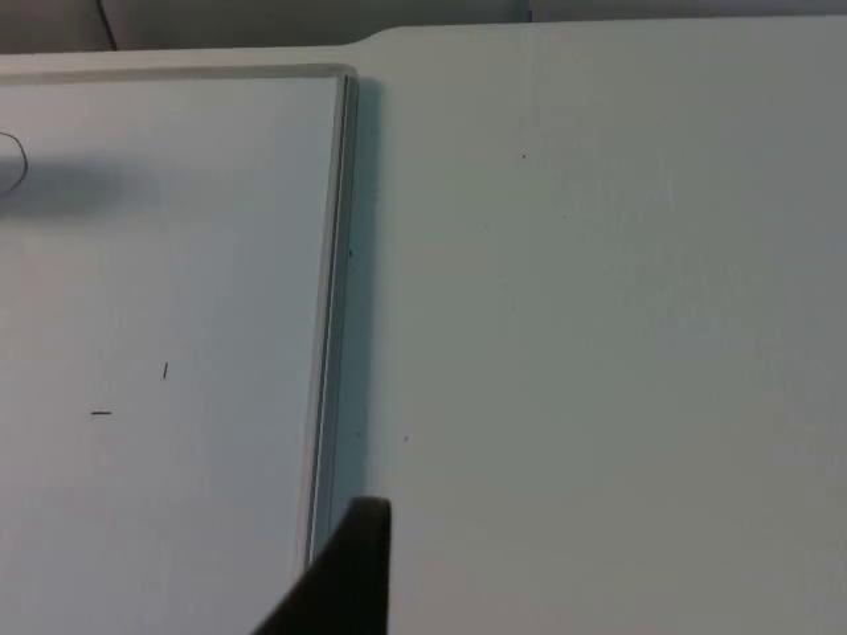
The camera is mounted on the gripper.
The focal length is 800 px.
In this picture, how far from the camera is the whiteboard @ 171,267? 0.531 m
